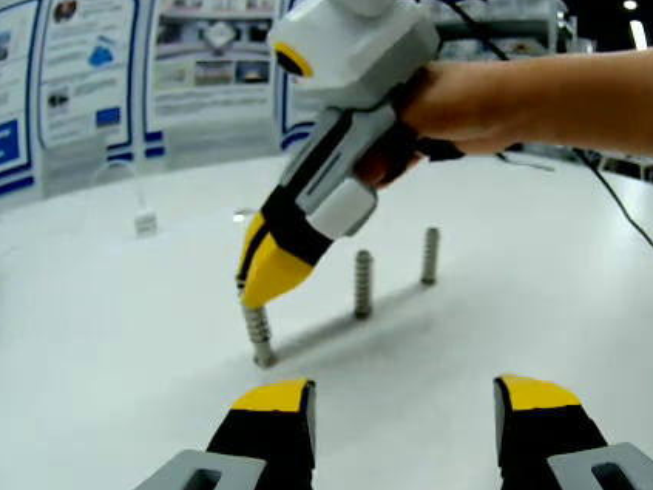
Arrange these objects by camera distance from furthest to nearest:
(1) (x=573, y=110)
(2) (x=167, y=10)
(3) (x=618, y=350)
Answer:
1. (2) (x=167, y=10)
2. (3) (x=618, y=350)
3. (1) (x=573, y=110)

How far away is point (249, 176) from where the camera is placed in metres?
0.816

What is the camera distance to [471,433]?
15.2cm

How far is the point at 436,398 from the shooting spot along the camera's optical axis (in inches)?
7.17

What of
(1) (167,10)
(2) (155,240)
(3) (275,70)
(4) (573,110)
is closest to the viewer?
(4) (573,110)

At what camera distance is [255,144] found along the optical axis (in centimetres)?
110.8

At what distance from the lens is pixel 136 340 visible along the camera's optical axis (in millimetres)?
237

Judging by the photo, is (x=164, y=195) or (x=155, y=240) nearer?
(x=155, y=240)

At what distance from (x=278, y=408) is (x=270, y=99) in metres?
2.335

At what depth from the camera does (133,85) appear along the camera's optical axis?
1596mm

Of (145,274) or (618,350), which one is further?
(145,274)

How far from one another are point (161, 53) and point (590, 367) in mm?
2291

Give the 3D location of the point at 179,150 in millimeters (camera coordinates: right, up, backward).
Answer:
(-493, 292, -968)

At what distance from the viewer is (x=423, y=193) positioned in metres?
0.643

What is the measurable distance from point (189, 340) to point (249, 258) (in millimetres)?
101

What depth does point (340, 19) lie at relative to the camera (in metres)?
0.123

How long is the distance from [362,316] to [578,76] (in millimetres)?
234

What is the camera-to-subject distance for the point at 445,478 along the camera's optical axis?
0.423 ft

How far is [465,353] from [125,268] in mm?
381

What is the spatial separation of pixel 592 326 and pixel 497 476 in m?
0.182

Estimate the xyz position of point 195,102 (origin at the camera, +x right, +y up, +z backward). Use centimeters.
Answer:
(-89.1, 87.9, -186.4)

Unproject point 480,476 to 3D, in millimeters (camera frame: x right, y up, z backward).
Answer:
(71, -123, -124)

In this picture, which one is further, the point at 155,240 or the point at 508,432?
the point at 155,240
